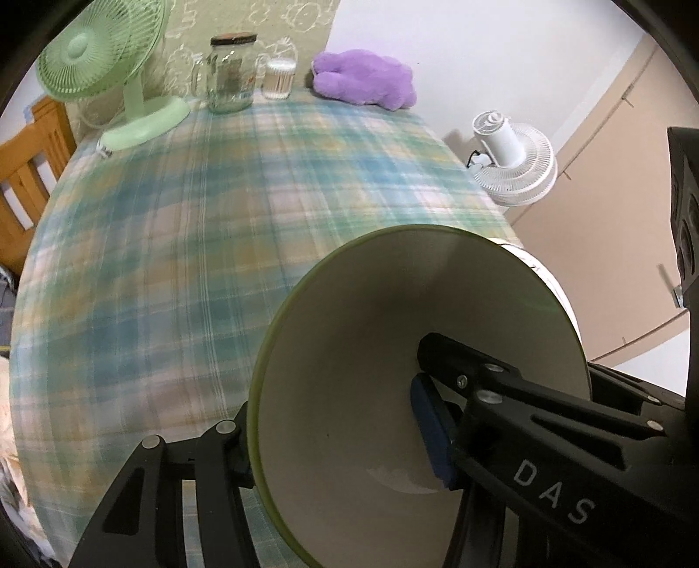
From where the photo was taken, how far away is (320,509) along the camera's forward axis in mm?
70

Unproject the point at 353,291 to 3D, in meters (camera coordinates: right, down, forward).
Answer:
(0.000, -0.005, 0.093)

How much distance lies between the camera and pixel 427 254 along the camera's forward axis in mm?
99

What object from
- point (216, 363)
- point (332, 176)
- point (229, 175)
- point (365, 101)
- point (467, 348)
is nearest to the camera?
point (467, 348)

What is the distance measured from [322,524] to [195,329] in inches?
6.70

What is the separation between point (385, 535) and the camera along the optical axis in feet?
0.248

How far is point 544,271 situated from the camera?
26.1 cm

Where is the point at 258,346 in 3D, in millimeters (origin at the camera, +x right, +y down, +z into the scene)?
(-71, 31, 192)

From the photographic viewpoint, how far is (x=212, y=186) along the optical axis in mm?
246

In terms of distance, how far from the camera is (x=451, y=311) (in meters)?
0.117

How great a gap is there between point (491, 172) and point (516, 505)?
2.611 feet

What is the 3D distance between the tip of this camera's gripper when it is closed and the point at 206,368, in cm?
11.6

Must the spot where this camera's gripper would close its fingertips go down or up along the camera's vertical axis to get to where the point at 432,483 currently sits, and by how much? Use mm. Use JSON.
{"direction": "down", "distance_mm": 51}

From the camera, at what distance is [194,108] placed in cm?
31.4

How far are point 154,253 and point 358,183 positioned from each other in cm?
24.1

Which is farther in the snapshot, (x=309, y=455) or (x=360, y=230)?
(x=360, y=230)

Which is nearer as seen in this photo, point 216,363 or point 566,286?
point 216,363

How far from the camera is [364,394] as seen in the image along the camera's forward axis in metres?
0.112

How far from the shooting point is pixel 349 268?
0.085 meters

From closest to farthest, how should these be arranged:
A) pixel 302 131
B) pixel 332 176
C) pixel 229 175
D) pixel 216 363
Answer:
1. pixel 216 363
2. pixel 229 175
3. pixel 332 176
4. pixel 302 131

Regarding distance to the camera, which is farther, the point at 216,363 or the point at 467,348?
the point at 216,363

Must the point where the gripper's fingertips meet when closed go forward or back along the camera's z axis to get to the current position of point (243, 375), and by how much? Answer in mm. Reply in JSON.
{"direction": "forward", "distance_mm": 49}

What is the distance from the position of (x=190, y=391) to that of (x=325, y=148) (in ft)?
1.084

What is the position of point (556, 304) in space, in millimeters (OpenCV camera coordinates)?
(87, 0, 90)

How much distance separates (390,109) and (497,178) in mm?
361

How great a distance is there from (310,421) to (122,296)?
0.208m

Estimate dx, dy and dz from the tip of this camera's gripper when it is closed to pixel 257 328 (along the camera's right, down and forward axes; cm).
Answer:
(-7.2, -1.6, 6.7)
